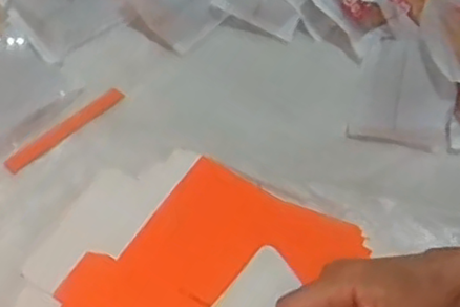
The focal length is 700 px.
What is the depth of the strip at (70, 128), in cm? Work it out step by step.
Endpoints: (6, 169), (121, 92)
Actual span: about 12.4 cm
Span in pixels = sqrt((121 - 6)^2 + (169 - 92)^2) = 138 px
Depth = focal length * actual span / span in pixels = 700 * 12.4 / 138 = 62.9 cm
